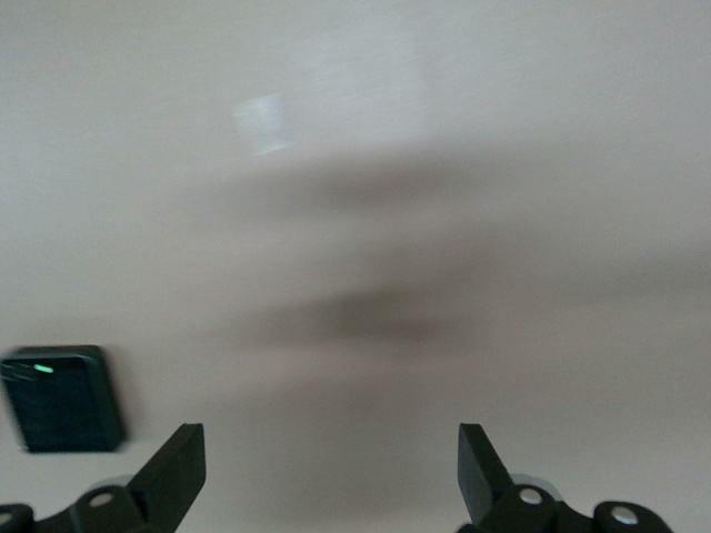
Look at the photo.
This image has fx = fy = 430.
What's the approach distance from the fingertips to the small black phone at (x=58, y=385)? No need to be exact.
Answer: Something like 14 cm.
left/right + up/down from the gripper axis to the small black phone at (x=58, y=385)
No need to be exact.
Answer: Move 20 cm to the left and 3 cm down.
